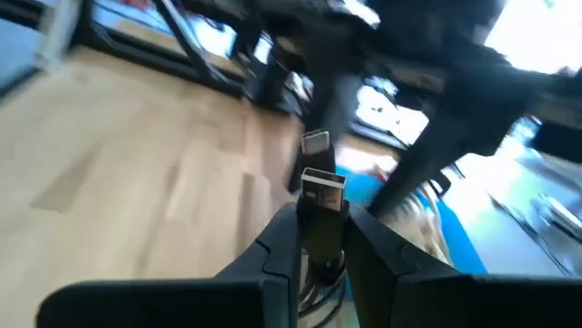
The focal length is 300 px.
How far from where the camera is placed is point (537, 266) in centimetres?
237.7

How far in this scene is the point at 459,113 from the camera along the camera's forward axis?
0.123m

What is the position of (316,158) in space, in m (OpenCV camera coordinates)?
(0.008, -0.003, 0.110)

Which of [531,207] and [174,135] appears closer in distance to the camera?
[174,135]

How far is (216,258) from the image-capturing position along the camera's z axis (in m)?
0.336

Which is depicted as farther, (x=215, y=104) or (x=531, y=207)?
(x=531, y=207)

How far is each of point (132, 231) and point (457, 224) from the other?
48.0 cm

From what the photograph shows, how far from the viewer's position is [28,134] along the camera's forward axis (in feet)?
1.162

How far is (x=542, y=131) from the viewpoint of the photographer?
136mm

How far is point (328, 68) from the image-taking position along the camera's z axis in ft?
0.496

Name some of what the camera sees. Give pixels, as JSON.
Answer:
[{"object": "USB cable", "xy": [322, 208]}]

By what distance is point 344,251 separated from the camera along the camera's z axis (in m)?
0.094

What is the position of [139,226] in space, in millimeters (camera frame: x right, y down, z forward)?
(-175, 68, 326)

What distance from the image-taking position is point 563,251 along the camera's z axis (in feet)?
8.857

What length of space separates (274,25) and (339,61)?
0.047m

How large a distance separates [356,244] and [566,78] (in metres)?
0.110

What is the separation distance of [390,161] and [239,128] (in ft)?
1.054

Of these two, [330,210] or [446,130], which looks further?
[446,130]
